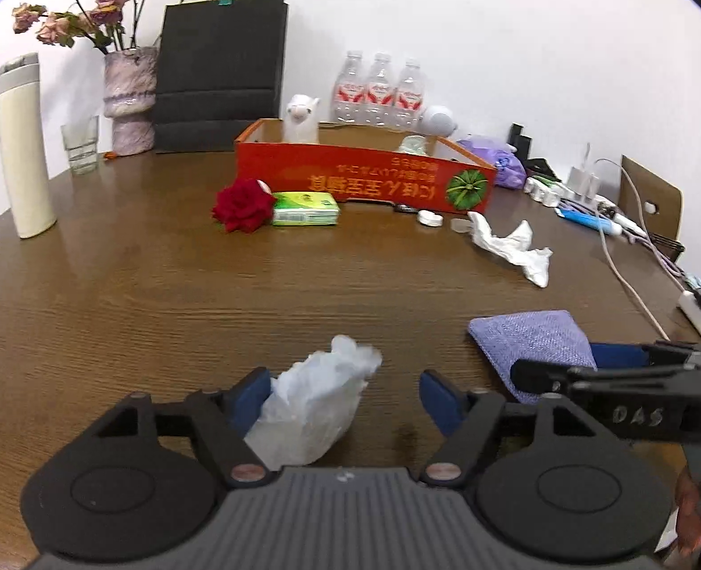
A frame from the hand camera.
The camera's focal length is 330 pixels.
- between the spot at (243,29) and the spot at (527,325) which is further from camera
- The spot at (243,29).
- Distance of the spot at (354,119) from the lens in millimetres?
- 637 mm.
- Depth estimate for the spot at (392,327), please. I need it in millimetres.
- 219 mm.
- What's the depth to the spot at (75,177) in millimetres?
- 439 mm.
